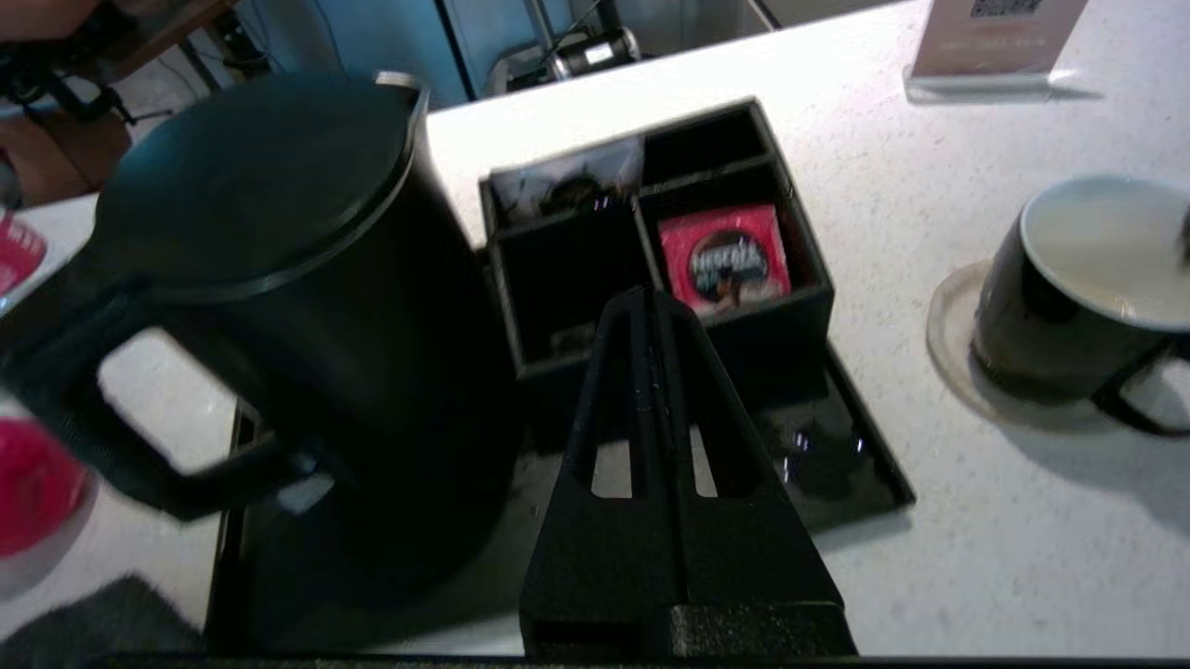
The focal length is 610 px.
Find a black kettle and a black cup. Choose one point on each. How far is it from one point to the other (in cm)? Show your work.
Black kettle: pixel (279, 249), depth ≈ 20.4 cm
Black cup: pixel (1084, 300), depth ≈ 25.4 cm
Gap across the image ≈ 31.6 cm
Depth gap = 25.4 − 20.4 = 5.0 cm
Total distance = √(gap across the image² + depth gap²) = √(31.6² + 5.0²) = 32.0 cm
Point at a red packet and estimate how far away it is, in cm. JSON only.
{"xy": [720, 242], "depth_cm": 34.1}
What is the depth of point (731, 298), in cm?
34.1
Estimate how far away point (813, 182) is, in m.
0.44
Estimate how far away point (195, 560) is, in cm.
34.1
